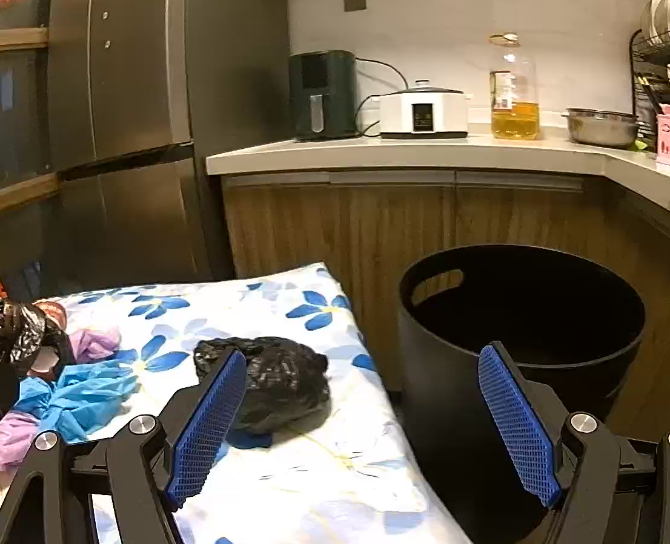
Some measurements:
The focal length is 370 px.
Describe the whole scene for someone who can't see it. This is a kitchen where a two-fingered gripper with blue pads reaches over a surface covered by a white cloth with blue flowers. Crumpled plastic bags lie on the cloth, and a large black open container stands to the right. Behind them are a dark metallic fridge and a pale counter over wooden cabinets, holding small appliances, a bottle of yellow liquid and a metal pot.
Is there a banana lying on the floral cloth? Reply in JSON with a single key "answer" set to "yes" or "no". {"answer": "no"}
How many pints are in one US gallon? Eight pints
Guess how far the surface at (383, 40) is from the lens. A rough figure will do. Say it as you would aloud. one hundred sixteen centimetres
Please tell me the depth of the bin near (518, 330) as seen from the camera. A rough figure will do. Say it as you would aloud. thirty-nine centimetres
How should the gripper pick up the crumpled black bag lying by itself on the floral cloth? Close the fingers gently around its bunched middle and lift slowly so the thin plastic doesn't tear.
